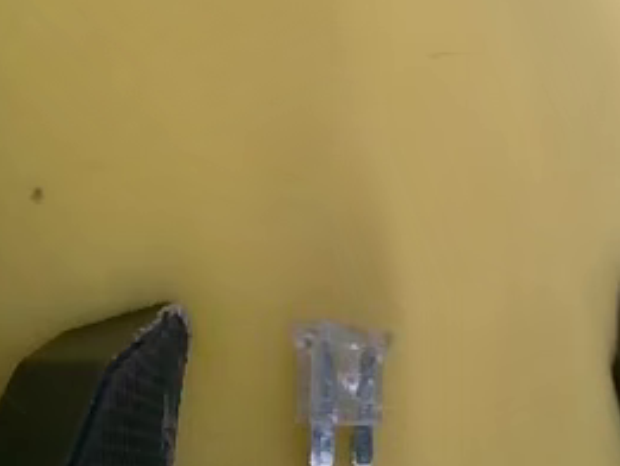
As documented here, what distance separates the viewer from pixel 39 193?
9.3 cm

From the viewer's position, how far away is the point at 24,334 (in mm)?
88

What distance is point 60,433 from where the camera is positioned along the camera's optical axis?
64 mm

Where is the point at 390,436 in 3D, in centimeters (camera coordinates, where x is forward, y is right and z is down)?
(13.9, 1.2, 3.0)

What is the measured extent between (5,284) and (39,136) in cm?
1.5

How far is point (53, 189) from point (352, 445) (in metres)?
0.057

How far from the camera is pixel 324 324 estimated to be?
0.125 metres

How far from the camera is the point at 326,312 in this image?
12.8 cm

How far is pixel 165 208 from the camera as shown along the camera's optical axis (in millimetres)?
105

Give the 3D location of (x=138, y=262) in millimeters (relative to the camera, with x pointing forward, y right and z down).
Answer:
(101, -18, 3)

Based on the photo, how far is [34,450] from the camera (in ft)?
0.207

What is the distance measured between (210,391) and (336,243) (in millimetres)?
35

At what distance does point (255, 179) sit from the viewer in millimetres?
120

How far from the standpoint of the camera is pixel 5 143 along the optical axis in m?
0.090

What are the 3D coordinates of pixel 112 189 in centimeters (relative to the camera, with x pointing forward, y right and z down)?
(10.0, -2.1, -0.5)
